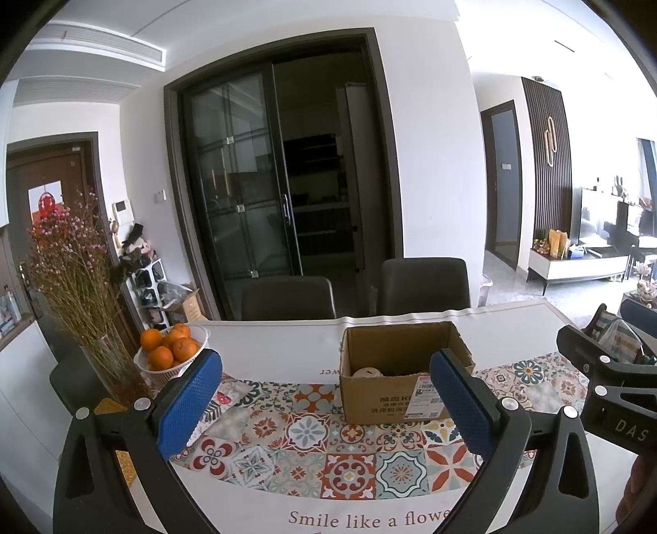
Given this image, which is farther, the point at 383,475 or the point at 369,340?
the point at 369,340

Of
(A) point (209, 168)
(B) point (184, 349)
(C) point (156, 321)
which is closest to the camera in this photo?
(B) point (184, 349)

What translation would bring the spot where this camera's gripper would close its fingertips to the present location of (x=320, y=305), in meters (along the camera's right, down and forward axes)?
(-0.018, 0.059, 0.767)

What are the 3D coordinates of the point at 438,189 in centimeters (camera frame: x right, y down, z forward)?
(70.2, -56.2, 139.3)

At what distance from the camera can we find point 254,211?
170.8 centimetres

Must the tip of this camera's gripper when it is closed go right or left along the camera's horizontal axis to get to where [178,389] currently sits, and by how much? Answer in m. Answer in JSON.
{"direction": "left", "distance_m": 0.058}

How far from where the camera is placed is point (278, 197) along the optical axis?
5.382 ft

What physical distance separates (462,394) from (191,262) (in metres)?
2.040

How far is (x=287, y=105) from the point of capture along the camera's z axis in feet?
8.774

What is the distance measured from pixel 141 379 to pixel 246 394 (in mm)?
305

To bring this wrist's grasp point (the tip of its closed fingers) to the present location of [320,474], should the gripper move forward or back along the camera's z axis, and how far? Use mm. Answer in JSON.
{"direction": "forward", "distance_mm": 227}

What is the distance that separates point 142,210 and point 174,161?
0.543 m

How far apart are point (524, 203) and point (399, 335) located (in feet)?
9.428

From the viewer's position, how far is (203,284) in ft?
6.156

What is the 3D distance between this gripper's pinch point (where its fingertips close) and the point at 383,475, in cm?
38.7

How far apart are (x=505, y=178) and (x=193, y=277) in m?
4.159

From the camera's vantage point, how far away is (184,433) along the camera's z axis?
74mm

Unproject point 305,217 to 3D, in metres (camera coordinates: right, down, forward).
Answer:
(-0.282, -0.858, 3.427)

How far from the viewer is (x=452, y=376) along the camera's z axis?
9.3 centimetres

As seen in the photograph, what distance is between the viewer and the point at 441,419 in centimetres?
42.4

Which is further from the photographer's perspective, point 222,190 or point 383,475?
point 222,190

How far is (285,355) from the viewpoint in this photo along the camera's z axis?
2.301 feet

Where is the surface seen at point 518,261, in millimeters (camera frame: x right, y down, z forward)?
(2407, -230, 2470)

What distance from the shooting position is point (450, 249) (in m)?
1.539

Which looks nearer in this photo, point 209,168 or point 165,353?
point 165,353

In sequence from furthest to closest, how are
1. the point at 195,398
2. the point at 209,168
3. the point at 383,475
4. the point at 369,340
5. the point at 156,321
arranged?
the point at 156,321 → the point at 209,168 → the point at 369,340 → the point at 383,475 → the point at 195,398

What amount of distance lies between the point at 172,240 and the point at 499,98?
12.937 ft
